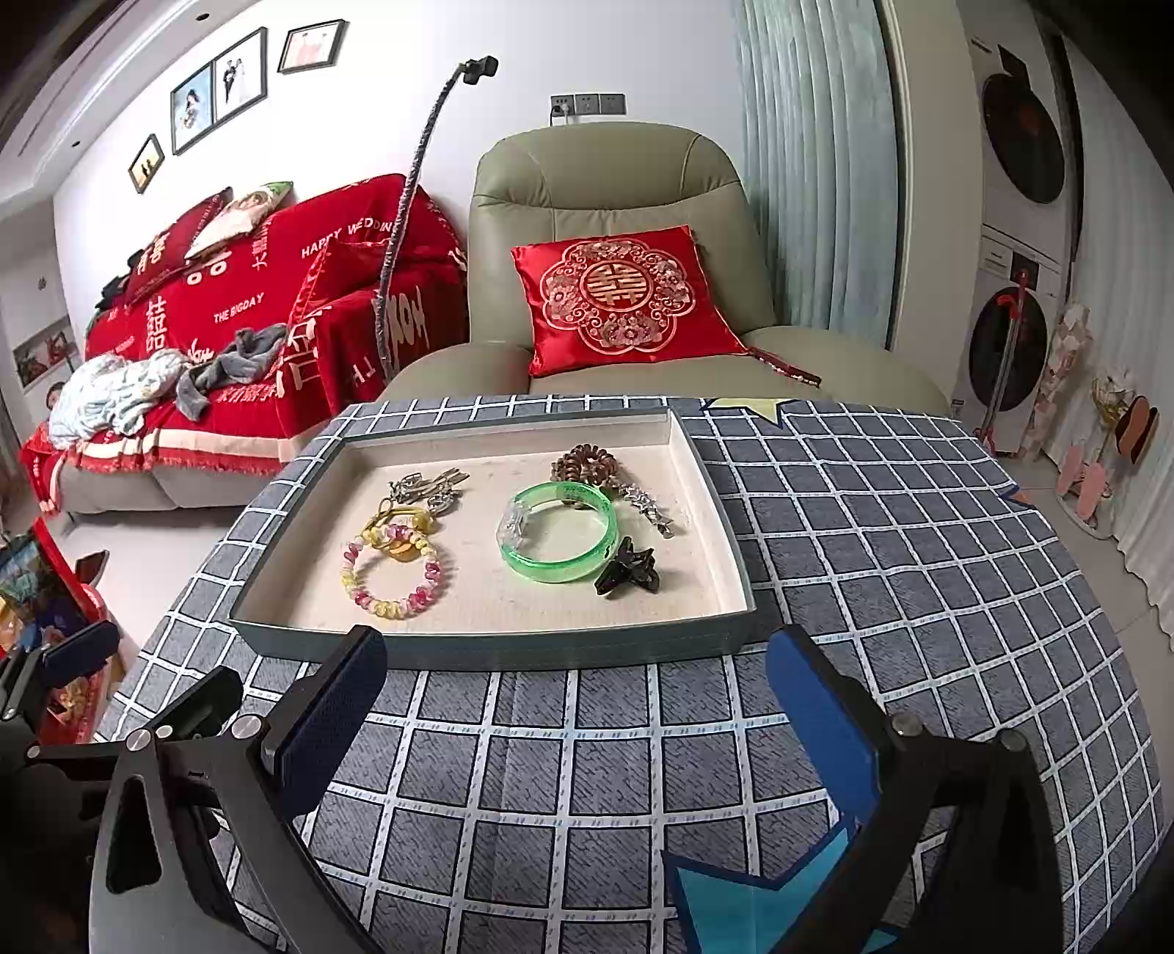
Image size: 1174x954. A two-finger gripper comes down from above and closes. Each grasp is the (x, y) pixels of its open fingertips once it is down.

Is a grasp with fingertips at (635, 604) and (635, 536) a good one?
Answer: Yes

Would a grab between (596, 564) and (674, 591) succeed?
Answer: No

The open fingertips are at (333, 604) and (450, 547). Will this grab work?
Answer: Yes

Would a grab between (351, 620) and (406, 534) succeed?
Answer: Yes

